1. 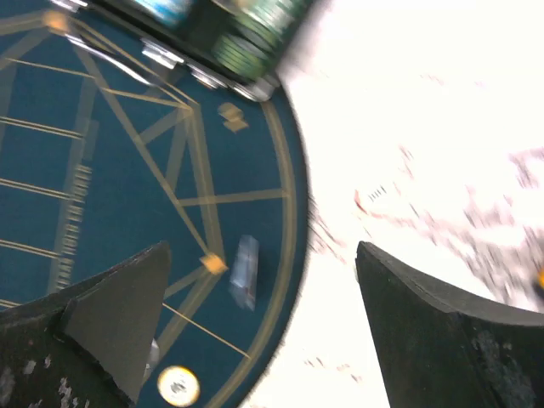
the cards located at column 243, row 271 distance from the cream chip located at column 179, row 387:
140 mm
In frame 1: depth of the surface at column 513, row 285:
319 mm
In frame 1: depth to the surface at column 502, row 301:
321 mm
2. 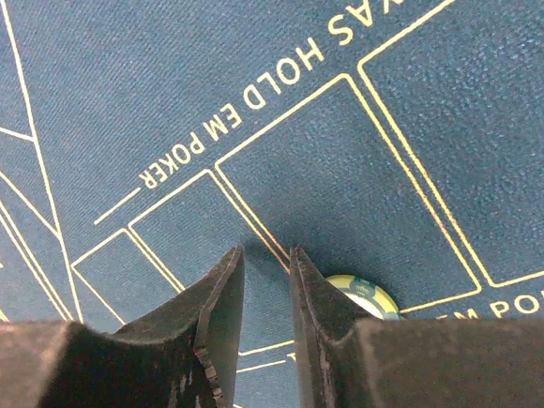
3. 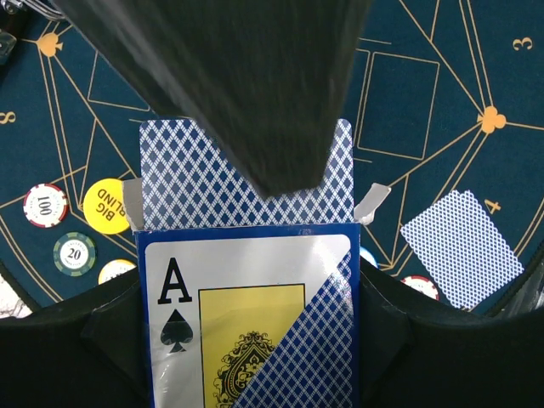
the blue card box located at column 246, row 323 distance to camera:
97 mm
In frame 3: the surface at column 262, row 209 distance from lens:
98 mm
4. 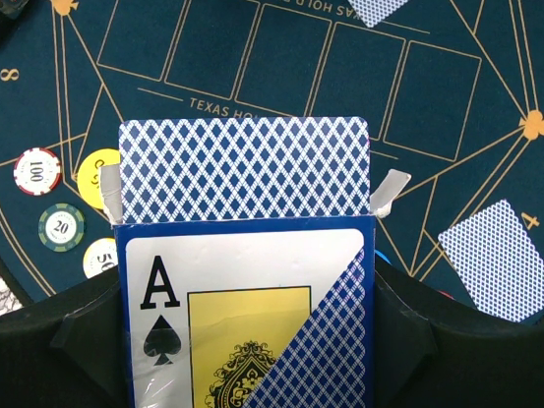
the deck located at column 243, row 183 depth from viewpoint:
96 mm
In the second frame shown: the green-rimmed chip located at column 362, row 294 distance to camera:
138 mm
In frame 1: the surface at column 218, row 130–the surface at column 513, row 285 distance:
323 mm
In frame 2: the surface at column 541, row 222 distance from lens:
109 mm
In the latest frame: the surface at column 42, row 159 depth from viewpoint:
327 mm
